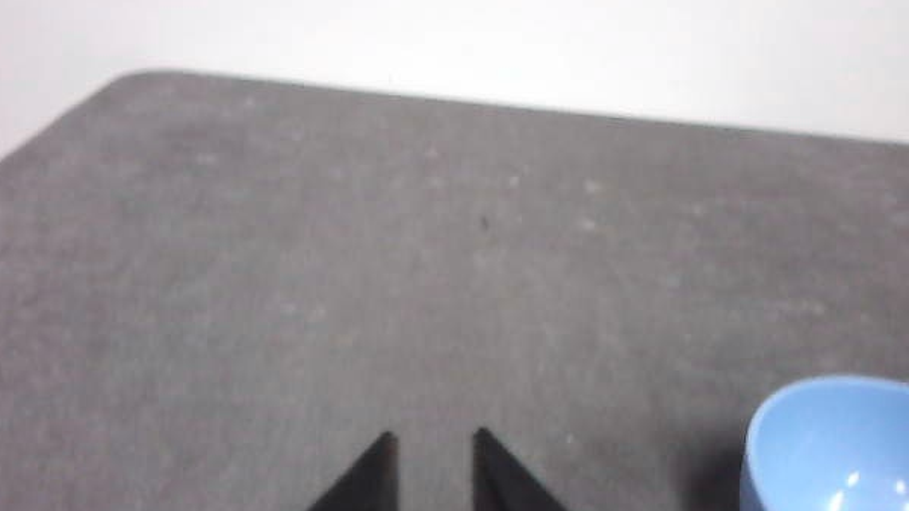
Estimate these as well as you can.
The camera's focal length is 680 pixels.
> What is the fingertip distance to the blue bowl located at 843,505?
around 22.4 cm
